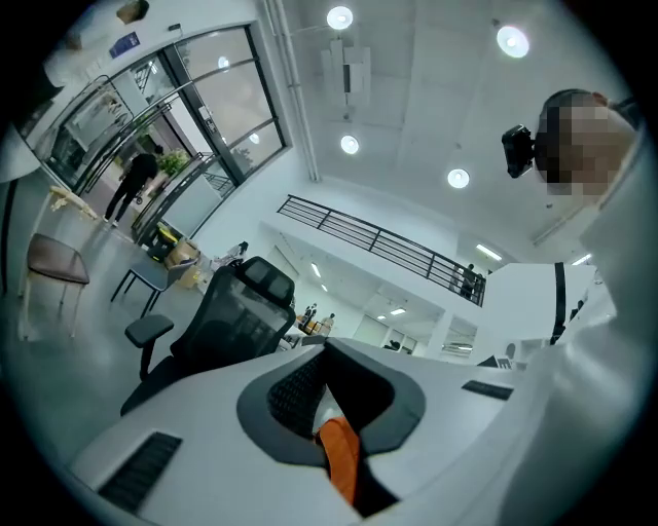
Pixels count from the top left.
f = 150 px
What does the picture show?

A fisheye view of a bright, high-ceilinged room with a white desk, several chairs, a railed upper level, a person at the right with a blurred face, and another person in dark clothes near the large windows.

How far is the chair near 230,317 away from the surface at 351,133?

5.41 m

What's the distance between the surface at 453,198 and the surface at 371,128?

3.16 m

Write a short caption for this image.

A wide-angle look across a white desk in a modern open office.

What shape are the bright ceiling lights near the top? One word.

Round

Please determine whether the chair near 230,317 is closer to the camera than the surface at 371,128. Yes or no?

yes

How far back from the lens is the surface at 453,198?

3.72 m

